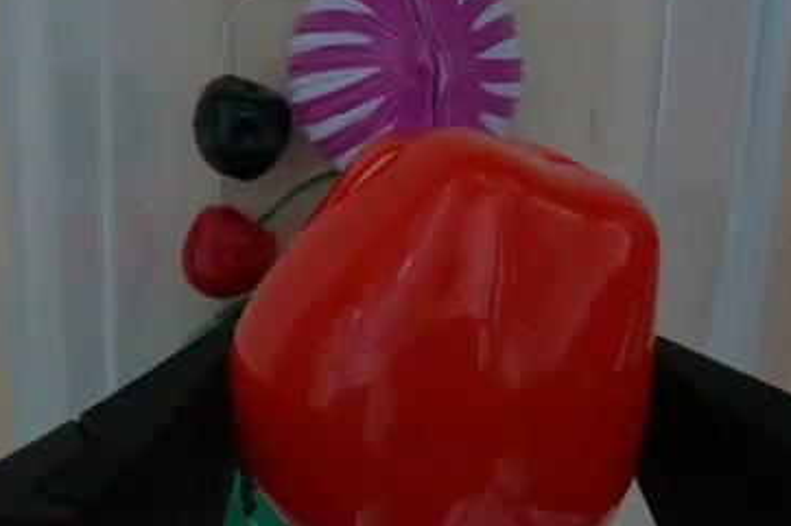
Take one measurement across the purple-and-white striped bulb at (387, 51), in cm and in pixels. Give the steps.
Physical size ≈ 5.0 cm
Edge pixels: (288, 73), (514, 25)
Size in the image = sqrt((514 - 288)^2 + (73 - 25)^2) = 231 px
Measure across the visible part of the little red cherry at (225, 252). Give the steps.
Physical size ≈ 2.3 cm
Edge pixels: (197, 291), (251, 217)
Size in the image = sqrt((251 - 197)^2 + (291 - 217)^2) = 92 px
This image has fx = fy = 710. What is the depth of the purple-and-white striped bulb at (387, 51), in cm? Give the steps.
Depth = focal length * physical size / size in the image = 710 * 5.0 / 231 = 15.4 cm
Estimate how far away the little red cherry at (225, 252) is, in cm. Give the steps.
Depth = focal length * physical size / size in the image = 710 * 2.3 / 92 = 17.7 cm
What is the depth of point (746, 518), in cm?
7.4
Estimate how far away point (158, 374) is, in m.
0.088
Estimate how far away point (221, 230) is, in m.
0.176
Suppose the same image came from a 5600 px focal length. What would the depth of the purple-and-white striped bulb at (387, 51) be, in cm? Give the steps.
Depth = focal length * physical size / size in the image = 5600 * 5.0 / 231 = 121.2 cm
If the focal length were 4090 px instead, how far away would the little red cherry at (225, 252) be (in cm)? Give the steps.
Depth = focal length * physical size / size in the image = 4090 * 2.3 / 92 = 102.2 cm
